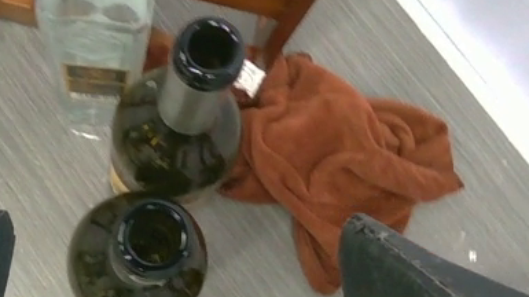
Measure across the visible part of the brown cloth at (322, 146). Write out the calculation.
Physical span ≈ 17.4 cm
Opposite edges: (263, 83), (402, 230)
Span in the image = √((402 − 263)² + (230 − 83)²) = 202 px
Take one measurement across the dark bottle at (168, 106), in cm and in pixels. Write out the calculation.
Physical span ≈ 6.6 cm
Opposite edges: (117, 104), (237, 111)
Span in the image = √((237 − 117)² + (111 − 104)²) = 120 px
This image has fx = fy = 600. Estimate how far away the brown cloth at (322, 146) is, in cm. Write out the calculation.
Depth = focal length × physical span ÷ span in the image = 600 × 17.4 ÷ 202 = 51.7 cm
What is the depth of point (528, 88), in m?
0.55
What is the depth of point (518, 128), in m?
0.56
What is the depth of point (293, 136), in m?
0.48
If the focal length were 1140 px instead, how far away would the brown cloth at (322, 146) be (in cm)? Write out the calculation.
Depth = focal length × physical span ÷ span in the image = 1140 × 17.4 ÷ 202 = 98.2 cm
